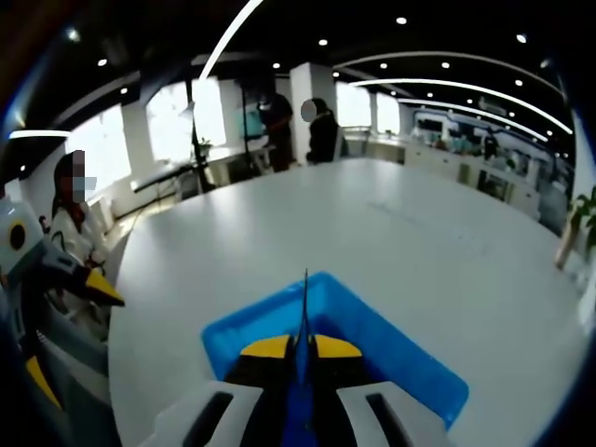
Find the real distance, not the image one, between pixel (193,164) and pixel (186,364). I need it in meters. 0.677 meters
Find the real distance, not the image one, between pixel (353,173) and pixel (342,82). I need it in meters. 4.616 meters
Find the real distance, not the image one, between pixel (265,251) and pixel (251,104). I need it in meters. 1.816 meters
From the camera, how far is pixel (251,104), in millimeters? 1521 millimeters
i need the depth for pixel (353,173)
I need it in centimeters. 71.5 centimeters
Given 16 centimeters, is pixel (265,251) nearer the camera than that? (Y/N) N
